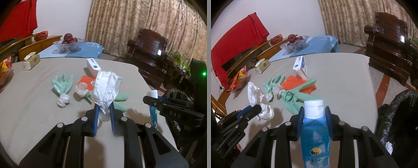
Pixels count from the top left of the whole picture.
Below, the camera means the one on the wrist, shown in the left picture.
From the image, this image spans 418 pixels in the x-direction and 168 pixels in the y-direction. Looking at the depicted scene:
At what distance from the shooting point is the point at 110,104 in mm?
108

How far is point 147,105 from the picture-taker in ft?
0.84

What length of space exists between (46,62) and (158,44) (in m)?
1.97

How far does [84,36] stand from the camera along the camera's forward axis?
2133 mm

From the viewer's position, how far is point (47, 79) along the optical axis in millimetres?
278

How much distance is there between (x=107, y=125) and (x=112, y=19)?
7.688 feet

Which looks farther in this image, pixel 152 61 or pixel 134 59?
pixel 152 61

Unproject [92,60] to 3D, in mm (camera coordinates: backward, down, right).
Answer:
(-339, -109, -51)

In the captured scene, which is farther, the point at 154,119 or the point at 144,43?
the point at 144,43

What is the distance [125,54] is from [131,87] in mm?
1960

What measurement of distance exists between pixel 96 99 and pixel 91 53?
52.8 cm

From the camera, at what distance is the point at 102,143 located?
0.14 m

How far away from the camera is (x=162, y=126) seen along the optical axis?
18.5cm

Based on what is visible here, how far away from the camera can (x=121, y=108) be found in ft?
0.72

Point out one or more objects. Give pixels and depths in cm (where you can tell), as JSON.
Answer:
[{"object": "crumpled white tissue", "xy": [107, 89], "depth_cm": 11.1}, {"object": "dark wooden armchair", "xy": [148, 51], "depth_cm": 145.0}, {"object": "grey table", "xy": [32, 103]}, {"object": "tissue box", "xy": [31, 62]}]

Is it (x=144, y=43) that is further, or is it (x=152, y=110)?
(x=144, y=43)

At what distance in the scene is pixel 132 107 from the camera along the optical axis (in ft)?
0.79

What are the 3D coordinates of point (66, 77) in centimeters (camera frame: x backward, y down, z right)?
(-30.5, -2.9, -15.5)
